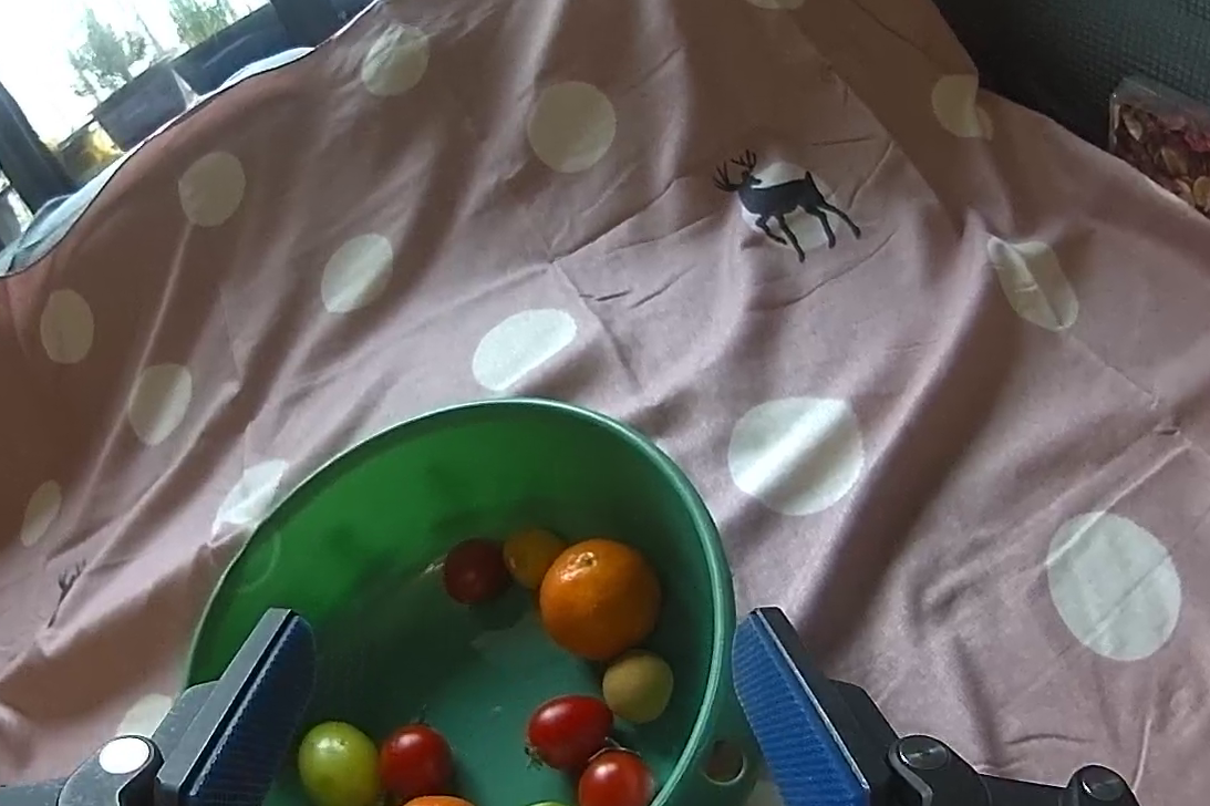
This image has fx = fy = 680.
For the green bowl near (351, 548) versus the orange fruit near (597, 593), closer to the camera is the orange fruit.
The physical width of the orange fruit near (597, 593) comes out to 4 centimeters.
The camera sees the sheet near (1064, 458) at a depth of 24 centimeters.
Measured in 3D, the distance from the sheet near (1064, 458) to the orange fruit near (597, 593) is 22 centimeters.
